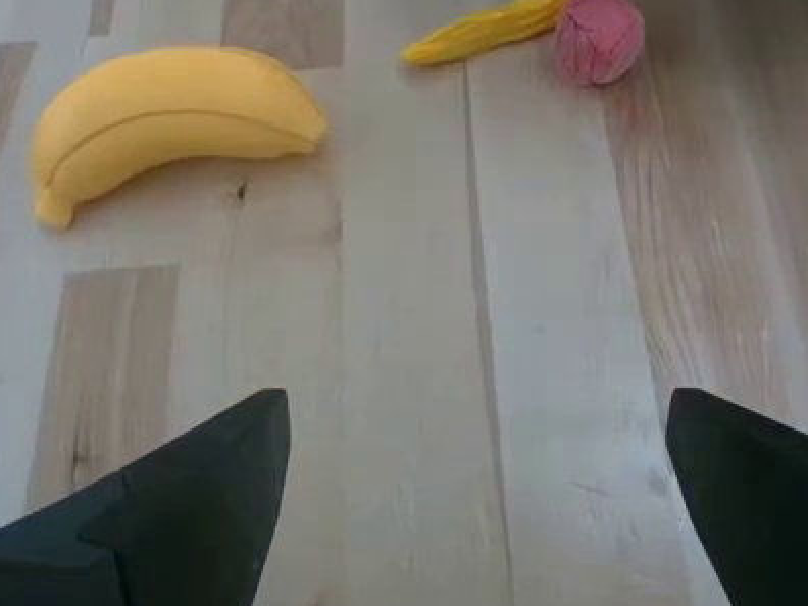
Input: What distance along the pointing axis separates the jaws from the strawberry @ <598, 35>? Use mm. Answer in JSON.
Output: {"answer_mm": 126}
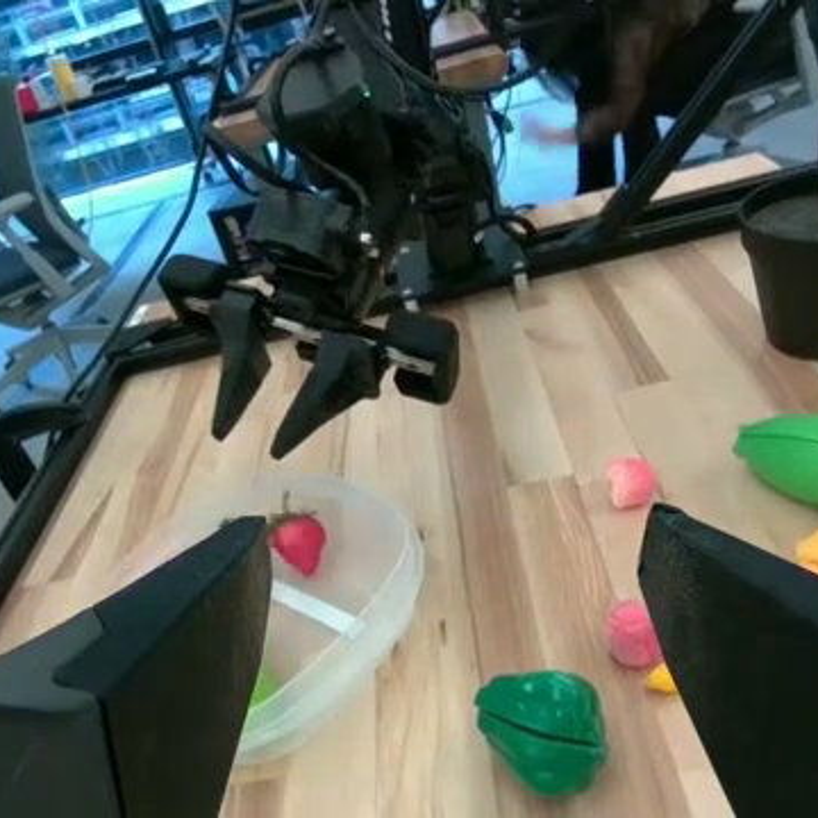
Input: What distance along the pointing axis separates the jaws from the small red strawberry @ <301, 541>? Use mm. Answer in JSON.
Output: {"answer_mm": 293}
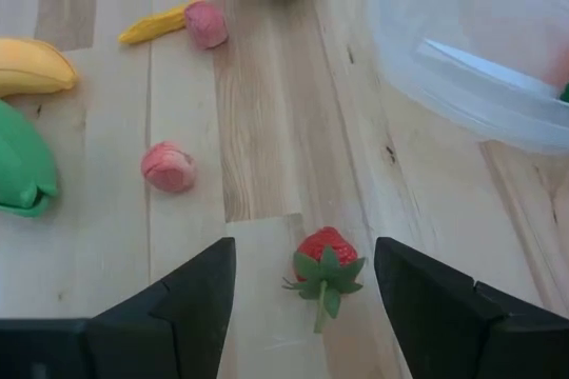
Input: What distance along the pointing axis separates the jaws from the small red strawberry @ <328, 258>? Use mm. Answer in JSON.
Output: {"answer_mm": 42}
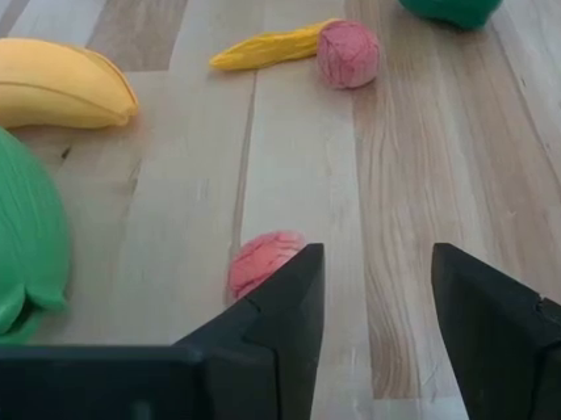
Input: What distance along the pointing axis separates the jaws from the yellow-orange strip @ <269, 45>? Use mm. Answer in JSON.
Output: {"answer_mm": 113}
